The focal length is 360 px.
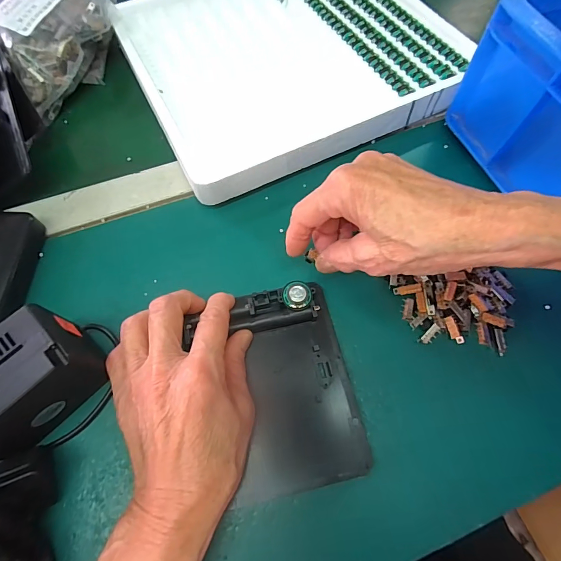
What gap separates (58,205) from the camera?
31.3 cm

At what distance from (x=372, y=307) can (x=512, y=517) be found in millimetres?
926

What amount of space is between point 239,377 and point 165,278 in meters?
0.105

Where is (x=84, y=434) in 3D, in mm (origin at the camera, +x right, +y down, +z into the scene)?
(-132, 102, 251)

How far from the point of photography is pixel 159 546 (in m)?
0.194

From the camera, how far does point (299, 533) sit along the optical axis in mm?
236

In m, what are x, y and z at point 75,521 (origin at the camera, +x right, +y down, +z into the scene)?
(-0.125, 0.145, 0.233)

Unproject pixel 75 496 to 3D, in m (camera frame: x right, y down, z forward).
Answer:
(-0.129, 0.134, 0.239)

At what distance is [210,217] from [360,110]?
170mm

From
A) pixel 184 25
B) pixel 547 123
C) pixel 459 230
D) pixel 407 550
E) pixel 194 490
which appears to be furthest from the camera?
pixel 184 25

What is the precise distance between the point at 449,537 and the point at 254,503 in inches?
4.62

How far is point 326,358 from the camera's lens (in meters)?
0.268

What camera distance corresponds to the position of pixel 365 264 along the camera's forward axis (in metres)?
0.207

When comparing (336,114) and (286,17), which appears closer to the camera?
(336,114)

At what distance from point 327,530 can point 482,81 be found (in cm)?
35.8

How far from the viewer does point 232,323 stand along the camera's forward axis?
26.1 centimetres

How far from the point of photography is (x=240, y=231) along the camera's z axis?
30.1cm

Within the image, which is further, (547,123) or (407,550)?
(547,123)

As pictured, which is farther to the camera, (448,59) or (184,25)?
(184,25)

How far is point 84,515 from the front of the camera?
23.4 cm

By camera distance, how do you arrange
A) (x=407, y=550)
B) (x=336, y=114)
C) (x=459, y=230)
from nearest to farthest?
(x=459, y=230)
(x=407, y=550)
(x=336, y=114)

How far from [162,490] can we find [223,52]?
1.346 ft

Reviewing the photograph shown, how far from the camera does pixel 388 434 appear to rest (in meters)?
0.253
